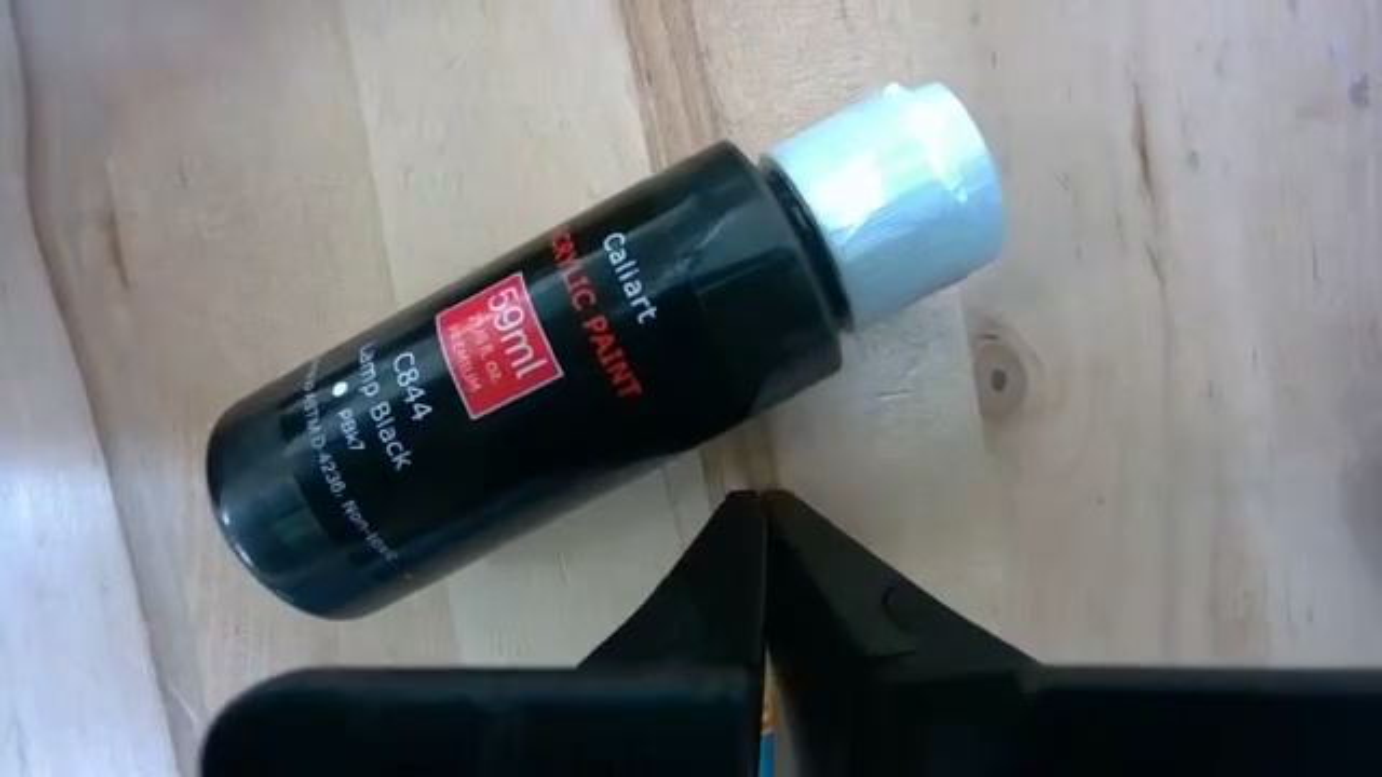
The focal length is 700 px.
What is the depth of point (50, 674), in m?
0.107
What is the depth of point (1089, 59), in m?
0.099
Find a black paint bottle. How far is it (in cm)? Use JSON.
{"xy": [543, 389], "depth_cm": 6.9}
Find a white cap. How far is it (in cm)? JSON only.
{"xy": [897, 182], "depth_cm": 7.4}
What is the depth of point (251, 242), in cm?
10.4
